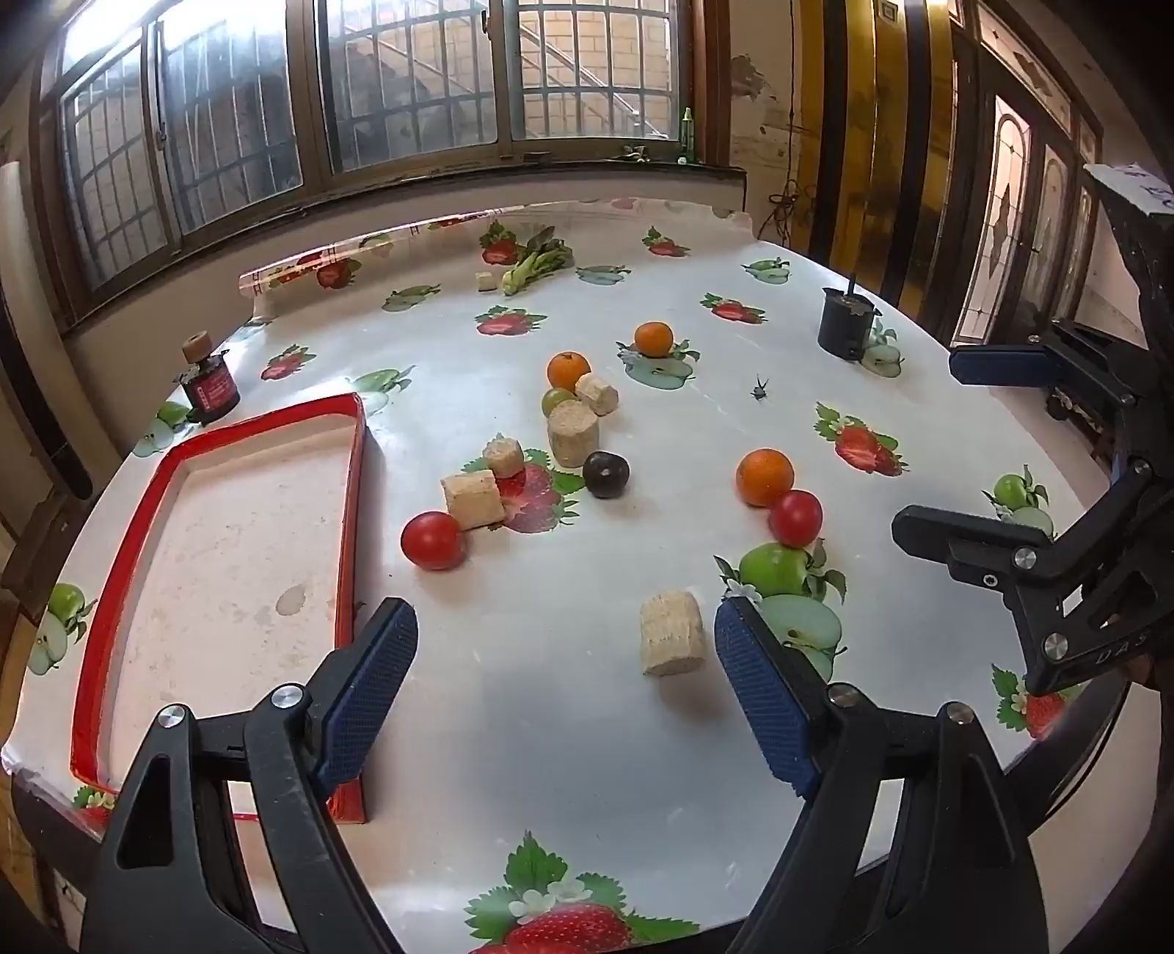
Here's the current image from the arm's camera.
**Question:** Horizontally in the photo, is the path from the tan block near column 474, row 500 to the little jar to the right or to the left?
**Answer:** left

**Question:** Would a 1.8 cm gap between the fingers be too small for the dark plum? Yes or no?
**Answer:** yes

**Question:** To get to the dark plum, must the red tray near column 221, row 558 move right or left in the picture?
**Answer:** right

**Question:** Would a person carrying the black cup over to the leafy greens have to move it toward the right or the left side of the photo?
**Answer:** left

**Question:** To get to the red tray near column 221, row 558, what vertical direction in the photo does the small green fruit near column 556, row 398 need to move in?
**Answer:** down

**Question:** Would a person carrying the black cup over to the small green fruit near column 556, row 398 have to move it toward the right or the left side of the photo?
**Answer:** left

